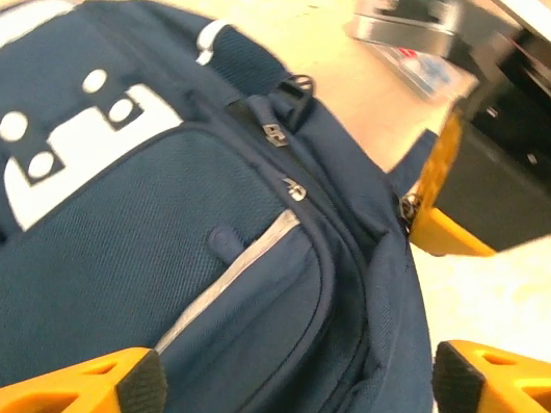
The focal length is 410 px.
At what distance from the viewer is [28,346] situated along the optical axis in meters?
0.207

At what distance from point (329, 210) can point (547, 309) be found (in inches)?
8.24

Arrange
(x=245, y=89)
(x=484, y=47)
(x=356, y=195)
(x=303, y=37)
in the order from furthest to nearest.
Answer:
1. (x=303, y=37)
2. (x=245, y=89)
3. (x=356, y=195)
4. (x=484, y=47)

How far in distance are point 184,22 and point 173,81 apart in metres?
0.059

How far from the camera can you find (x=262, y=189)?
0.696ft

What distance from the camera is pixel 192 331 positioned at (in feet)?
0.590

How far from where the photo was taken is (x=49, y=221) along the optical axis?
23.9 cm

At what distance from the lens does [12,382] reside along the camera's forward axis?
20.0 cm

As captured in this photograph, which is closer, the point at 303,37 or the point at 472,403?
the point at 472,403

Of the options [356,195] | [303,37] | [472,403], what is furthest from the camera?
[303,37]

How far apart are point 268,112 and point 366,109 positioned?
5.65 inches

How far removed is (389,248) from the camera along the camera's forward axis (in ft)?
0.599

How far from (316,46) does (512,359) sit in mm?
380

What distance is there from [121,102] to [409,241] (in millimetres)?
210

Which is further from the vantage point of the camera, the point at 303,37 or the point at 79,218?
the point at 303,37

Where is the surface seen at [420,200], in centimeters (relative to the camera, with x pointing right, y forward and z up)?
(7.0, 19.3, 0.3)

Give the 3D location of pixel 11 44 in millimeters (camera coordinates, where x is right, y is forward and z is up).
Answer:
(-192, 305, 118)

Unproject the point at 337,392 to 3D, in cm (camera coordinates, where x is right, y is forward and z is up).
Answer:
(2.6, 16.6, -7.7)

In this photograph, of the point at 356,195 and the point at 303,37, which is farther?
the point at 303,37

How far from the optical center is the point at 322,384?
16.9 cm

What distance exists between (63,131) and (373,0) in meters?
0.222

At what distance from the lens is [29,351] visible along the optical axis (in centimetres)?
20.6

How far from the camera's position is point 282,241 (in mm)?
193
